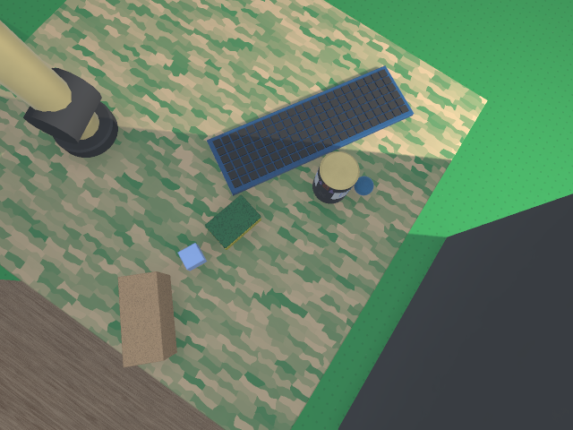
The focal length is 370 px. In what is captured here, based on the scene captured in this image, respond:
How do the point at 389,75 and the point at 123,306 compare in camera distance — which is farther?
the point at 389,75

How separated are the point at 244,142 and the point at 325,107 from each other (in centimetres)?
19.1

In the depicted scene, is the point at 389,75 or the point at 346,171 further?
the point at 389,75

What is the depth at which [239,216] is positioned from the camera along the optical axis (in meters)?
0.727

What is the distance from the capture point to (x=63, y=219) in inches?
28.99

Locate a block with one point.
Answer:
(192,256)

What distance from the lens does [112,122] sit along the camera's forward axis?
29.68 inches

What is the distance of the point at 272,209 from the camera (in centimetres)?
76.7

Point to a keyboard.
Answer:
[308,129]

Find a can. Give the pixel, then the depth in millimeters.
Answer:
(335, 176), 673 millimeters

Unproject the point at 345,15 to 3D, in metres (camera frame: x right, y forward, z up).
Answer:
(0.138, 0.881, 0.469)

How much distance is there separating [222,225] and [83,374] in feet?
2.132

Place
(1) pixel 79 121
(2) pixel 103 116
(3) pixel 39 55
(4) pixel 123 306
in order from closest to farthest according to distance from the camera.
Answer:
(4) pixel 123 306, (1) pixel 79 121, (2) pixel 103 116, (3) pixel 39 55

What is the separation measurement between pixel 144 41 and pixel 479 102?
0.766 metres

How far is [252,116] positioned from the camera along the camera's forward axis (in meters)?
0.809

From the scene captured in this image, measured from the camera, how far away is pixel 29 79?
1.855ft

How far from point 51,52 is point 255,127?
1.569 feet

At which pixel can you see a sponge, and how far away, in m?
[233,222], 0.723 m

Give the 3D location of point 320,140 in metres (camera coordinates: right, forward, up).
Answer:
(0.071, 0.788, 0.157)

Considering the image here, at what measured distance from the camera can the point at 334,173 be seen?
675 mm

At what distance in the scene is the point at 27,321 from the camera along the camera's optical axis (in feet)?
3.538
